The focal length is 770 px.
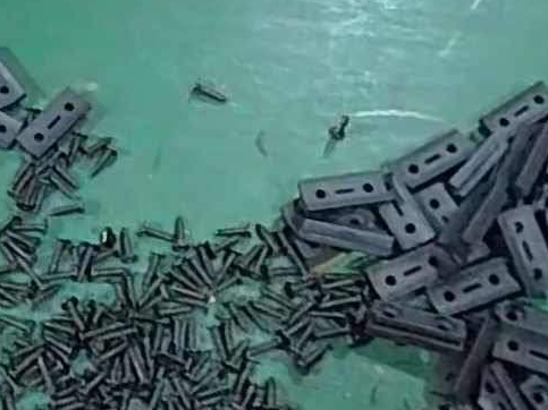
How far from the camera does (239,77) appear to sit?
363 mm

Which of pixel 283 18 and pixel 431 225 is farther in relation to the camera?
pixel 283 18

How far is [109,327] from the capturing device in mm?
309

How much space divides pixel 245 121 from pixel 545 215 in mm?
126

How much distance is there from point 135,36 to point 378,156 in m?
0.12

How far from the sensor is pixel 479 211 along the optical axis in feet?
1.13

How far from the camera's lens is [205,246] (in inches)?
12.98

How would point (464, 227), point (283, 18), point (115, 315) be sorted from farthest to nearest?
1. point (283, 18)
2. point (464, 227)
3. point (115, 315)

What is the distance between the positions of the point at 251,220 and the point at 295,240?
2.0 cm

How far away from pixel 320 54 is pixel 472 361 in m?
0.15

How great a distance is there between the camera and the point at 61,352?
0.30 m

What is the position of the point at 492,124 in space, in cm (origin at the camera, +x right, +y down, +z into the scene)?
(9.1, -3.6, 37.0)

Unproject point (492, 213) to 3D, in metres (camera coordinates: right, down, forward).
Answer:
(0.084, 0.003, 0.345)

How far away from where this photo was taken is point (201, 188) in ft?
1.12

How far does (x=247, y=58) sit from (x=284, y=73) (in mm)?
18

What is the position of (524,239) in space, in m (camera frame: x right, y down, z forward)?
(0.096, 0.013, 0.347)

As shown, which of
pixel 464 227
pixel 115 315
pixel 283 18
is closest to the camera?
pixel 115 315

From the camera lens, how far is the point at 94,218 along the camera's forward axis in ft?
1.08

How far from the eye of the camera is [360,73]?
1.235ft

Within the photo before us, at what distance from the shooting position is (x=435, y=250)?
341mm

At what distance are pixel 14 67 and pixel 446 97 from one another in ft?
0.65
